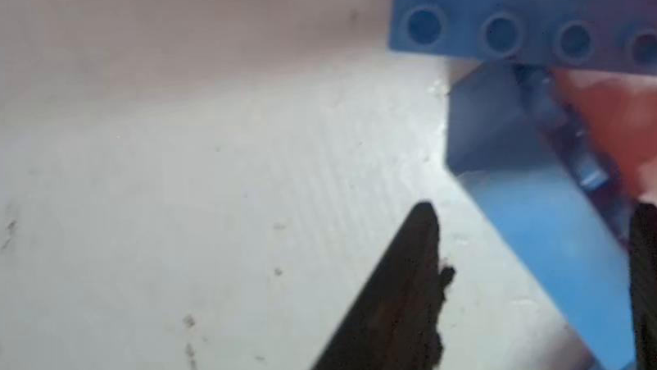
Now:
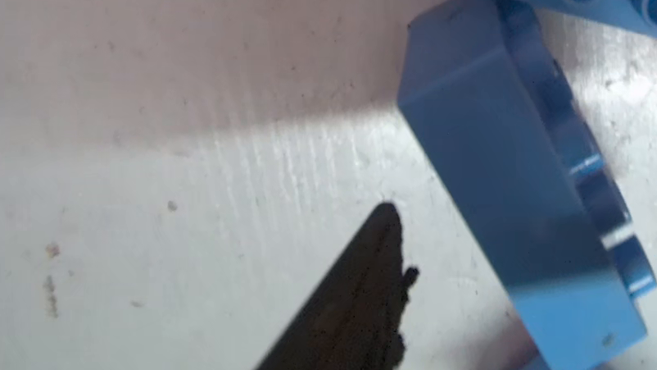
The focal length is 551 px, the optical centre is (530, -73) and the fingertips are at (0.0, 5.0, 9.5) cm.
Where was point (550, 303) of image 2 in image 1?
[587, 306]
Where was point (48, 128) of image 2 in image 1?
[175, 222]
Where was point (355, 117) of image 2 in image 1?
[414, 177]
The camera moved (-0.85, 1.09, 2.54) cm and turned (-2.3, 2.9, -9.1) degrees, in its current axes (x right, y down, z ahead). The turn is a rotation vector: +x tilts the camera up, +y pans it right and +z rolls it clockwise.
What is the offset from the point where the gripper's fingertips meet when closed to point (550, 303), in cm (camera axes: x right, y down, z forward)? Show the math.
Match in image 1: (587, 306)
Lens distortion: small, but non-square pixels can throw off triangulation
Estimated depth ≈ 9.6 cm
Right of the camera ≈ 0.3 cm
Down from the camera ≈ 6.2 cm
Offset = (right, down, depth) − fingertips = (0.3, 6.2, 9.6) − (0.0, 5.0, 9.5) = (0.3, 1.2, 0.1) cm
If I closed now, would that point be between the fingertips? maybe
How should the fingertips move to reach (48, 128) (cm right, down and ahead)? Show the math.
Match in image 1: (175, 222)
Lens distortion: small
With the camera's turn undone = (175, 222) rotated by (2.3, -2.9, 9.1) degrees = (100, 142)
Disparity in x = 100 − 48 = 52 px
Pixels from centre = 100 − 530 = -430 px
Depth = (focal length × move right − pixels from centre × move ahead) / disparity = (551 × (-0.85) − (-430) × 2.54) / 52 = (-468.35 − (-1092.2)) / 52 = 623.85 / 52 = 12.0 cm
Right of the camera ≈ -10.5 cm
Down from the camera ≈ 4.1 cm
Offset = (right, down, depth) − fingertips = (-10.5, 4.1, 12.0) − (0.0, 5.0, 9.5) = (-10.5, -0.9, 2.5) cm
If I closed now, would that point be between the fingertips? no
